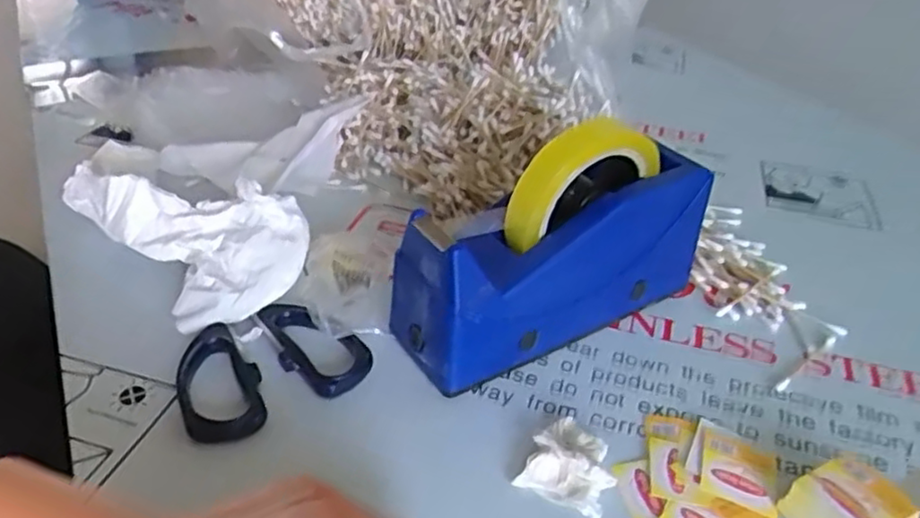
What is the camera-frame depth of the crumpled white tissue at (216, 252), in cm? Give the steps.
Edge pixels: (61, 197), (309, 229)
Physical size across the line of sight ≈ 17.4 cm
Apparent size = sqrt((309 - 61)^2 + (229 - 197)^2) = 250 px
Focal length ≈ 690 px
Distance = focal length * physical size / apparent size = 690 * 17.4 / 250 = 48.0 cm
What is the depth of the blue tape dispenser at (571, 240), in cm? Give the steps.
Edge pixels: (390, 329), (709, 170)
Physical size across the line of sight ≈ 21.8 cm
Apparent size = sqrt((709 - 390)^2 + (329 - 170)^2) = 356 px
Distance = focal length * physical size / apparent size = 690 * 21.8 / 356 = 42.3 cm
